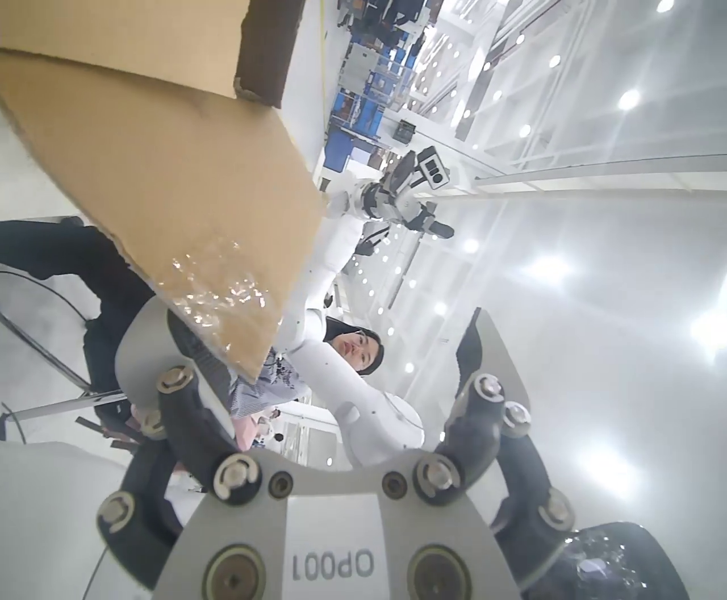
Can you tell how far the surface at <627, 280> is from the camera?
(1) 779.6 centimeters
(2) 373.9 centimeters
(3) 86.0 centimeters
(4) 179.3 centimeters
2
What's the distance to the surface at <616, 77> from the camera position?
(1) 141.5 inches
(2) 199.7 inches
1
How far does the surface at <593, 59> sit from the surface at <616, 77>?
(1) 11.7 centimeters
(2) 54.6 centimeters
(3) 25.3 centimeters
2
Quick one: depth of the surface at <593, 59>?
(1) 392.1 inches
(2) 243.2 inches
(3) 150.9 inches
3
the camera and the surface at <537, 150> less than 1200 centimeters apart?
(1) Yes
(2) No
1
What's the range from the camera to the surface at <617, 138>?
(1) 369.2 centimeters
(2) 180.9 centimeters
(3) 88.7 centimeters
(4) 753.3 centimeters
1
